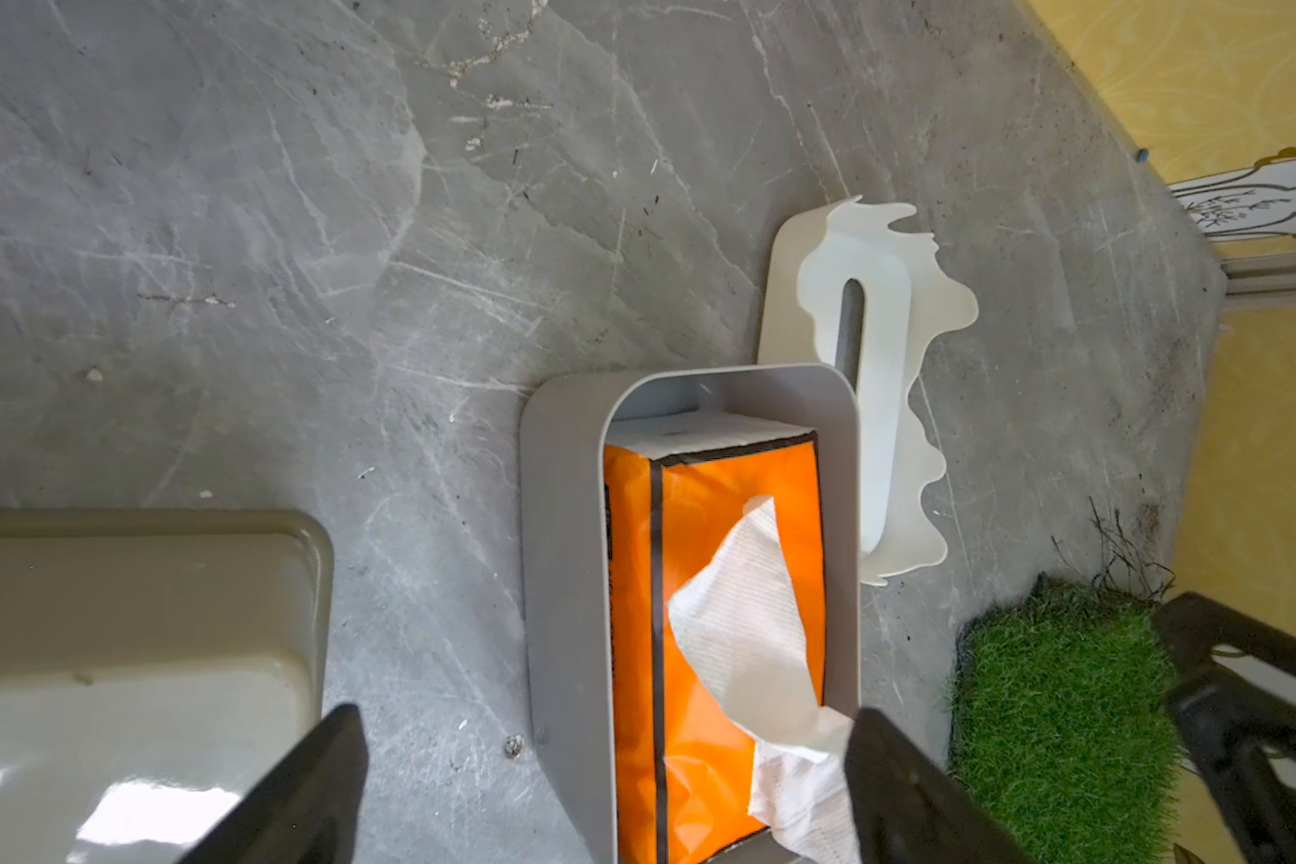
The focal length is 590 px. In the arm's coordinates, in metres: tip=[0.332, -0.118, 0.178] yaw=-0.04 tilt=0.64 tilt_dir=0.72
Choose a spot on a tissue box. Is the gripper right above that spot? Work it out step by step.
Tissue box: at (690, 466)
Spot straight below the gripper: (400, 518)
Gap right in the picture ≈ 0.086 m
Gap up in the picture ≈ 0.024 m
Picture right, in the arm's axes = (cos(yaw), sin(yaw)) = (cos(-0.04), sin(-0.04)) = (0.999, -0.040)
Picture up, in the arm's axes = (-sin(yaw), cos(yaw)) = (0.040, 0.999)
Move = gap right × picture right + gap up × picture up = 0.086 × (0.999, -0.040) + 0.024 × (0.040, 0.999) = (0.087, 0.021) m
Target = tip + move = (0.332, -0.118) + (0.087, 0.021) = (0.419, -0.097) m
Length of the move = √(0.087² + 0.021²) = 0.089 m
Lined up (within 0.02 m)? 0.089 ≥ 0.02, so no
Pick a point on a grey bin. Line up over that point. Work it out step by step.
Grey bin: at (802, 395)
Spot straight below the gripper: (400, 518)
Gap right in the picture ≈ 0.155 m
Gap up in the picture ≈ 0.046 m
Picture right, in the arm's axes = (cos(yaw), sin(yaw)) = (cos(-0.04), sin(-0.04)) = (0.999, -0.040)
Picture up, in the arm's axes = (-sin(yaw), cos(yaw)) = (0.040, 0.999)
Move = gap right × picture right + gap up × picture up = 0.155 × (0.999, -0.040) + 0.046 × (0.040, 0.999) = (0.157, 0.040) m
Target = tip + move = (0.332, -0.118) + (0.157, 0.040) = (0.489, -0.078) m
Length of the move = √(0.157² + 0.040²) = 0.162 m
Lined up before the move (within 0.02 m)? 0.162 ≥ 0.02, so no
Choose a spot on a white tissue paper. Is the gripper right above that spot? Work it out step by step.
White tissue paper: at (737, 625)
Spot straight below the gripper: (400, 518)
Gap right in the picture ≈ 0.084 m
Gap up in the picture ≈ -0.020 m
Picture right, in the arm's axes = (cos(yaw), sin(yaw)) = (cos(-0.04), sin(-0.04)) = (0.999, -0.040)
Picture up, in the arm's axes = (-sin(yaw), cos(yaw)) = (0.040, 0.999)
Move = gap right × picture right + gap up × picture up = 0.084 × (0.999, -0.040) + (-0.020) × (0.040, 0.999) = (0.083, -0.023) m
Target = tip + move = (0.332, -0.118) + (0.083, -0.023) = (0.415, -0.141) m
Length of the move = √(0.083² + (-0.023)²) = 0.086 m
Lined up (within 0.02 m)? 0.086 ≥ 0.02, so no
